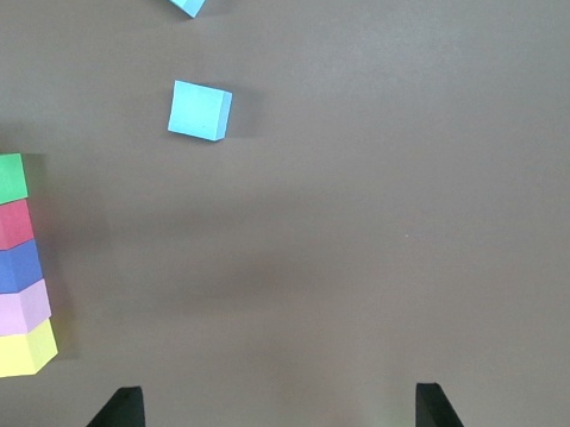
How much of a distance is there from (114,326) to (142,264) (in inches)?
4.32

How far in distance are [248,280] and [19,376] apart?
0.395 meters

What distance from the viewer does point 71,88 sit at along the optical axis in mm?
629

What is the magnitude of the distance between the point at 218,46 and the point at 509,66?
38.0 cm

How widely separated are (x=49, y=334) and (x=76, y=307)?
57 millimetres

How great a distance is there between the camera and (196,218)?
65.5cm

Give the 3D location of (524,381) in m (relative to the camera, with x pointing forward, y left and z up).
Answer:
(0.676, -0.367, -0.258)

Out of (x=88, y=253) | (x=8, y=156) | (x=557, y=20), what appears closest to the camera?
(x=557, y=20)

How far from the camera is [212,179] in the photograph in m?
0.642

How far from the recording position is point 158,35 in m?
0.608

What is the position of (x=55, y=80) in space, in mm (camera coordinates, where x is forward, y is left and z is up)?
(628, 303, 176)

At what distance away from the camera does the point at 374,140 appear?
2.027 ft

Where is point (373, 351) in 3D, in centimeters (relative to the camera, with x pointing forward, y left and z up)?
(68.1, -13.3, -20.8)

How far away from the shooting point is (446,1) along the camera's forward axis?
1.893 feet

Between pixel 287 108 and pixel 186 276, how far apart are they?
0.279m

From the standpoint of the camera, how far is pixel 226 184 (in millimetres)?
643

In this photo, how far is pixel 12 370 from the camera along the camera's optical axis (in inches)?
25.81

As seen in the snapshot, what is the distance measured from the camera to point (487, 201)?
2.049ft

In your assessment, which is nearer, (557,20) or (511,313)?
(557,20)

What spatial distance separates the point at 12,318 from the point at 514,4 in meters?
0.780

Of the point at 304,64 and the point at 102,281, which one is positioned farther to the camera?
the point at 102,281

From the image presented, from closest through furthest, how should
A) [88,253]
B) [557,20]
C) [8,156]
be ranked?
[557,20] → [8,156] → [88,253]

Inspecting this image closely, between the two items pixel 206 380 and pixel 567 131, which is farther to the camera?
pixel 206 380
